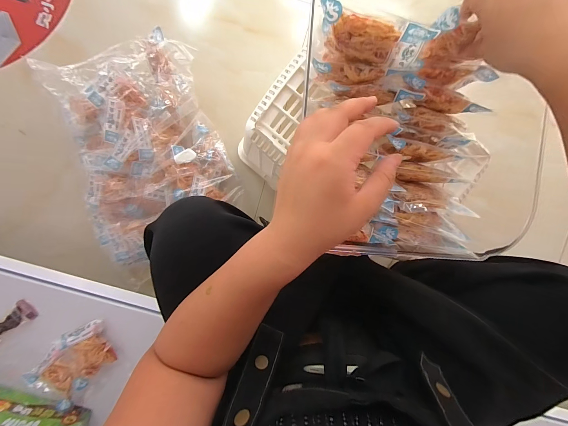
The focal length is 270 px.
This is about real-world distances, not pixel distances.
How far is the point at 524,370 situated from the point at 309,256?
29.2 cm

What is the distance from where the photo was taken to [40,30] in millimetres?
603

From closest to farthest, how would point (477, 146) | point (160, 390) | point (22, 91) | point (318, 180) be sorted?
point (318, 180)
point (160, 390)
point (477, 146)
point (22, 91)

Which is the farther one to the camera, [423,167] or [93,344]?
[93,344]

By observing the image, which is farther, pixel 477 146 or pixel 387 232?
pixel 477 146

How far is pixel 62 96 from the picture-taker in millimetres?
560

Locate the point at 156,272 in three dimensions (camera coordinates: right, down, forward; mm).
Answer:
(-147, 68, 310)

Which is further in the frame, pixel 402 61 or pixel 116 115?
pixel 116 115

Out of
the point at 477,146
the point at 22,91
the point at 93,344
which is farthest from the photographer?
the point at 22,91

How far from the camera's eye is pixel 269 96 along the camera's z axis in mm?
417

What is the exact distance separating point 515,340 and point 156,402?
371mm

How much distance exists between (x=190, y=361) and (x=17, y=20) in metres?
0.846

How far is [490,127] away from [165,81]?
757mm

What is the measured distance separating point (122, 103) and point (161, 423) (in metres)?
0.566

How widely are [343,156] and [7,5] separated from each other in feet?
2.909

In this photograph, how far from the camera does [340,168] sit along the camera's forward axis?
17.4 cm

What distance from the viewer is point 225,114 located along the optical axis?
2.060ft

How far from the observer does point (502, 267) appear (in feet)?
1.073

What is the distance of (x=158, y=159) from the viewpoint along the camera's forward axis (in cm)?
55.8

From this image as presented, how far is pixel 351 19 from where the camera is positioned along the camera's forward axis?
0.265 meters

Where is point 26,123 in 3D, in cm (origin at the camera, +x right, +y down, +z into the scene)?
(-60.3, -21.2, 63.0)

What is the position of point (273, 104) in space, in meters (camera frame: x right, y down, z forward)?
(-0.016, -0.170, 0.412)

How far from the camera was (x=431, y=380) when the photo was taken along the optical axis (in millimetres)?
273
